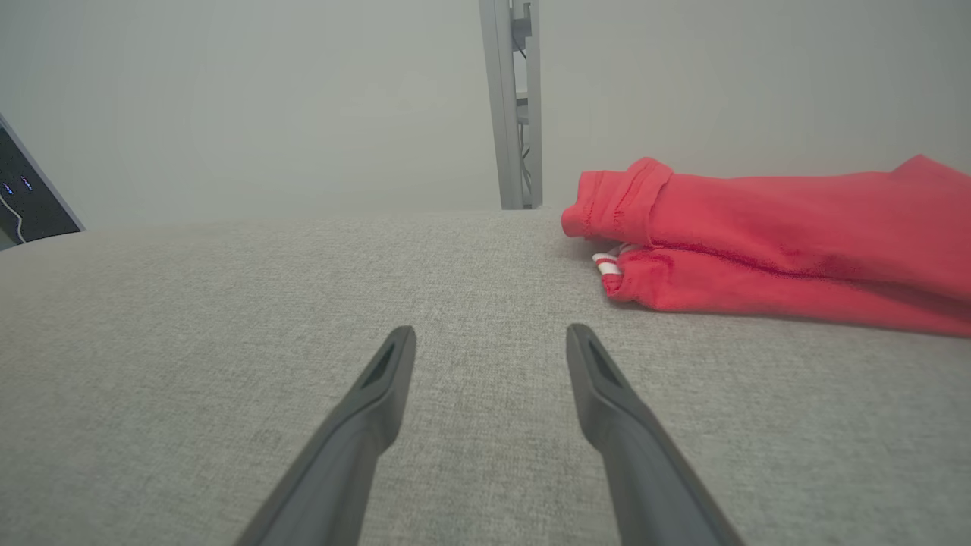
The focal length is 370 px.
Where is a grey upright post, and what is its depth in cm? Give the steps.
Pixel: (510, 107)
Endpoints: (491, 105), (540, 103)
Apparent size = sqrt((540 - 491)**2 + (105 - 103)**2) = 49 px
Physical size ~ 6.7 cm
Distance from the camera = focal length * physical size / apparent size = 370 * 6.7 / 49 = 50.6 cm
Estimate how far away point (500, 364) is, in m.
0.147
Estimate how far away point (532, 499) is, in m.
0.105
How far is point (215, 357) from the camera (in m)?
0.168
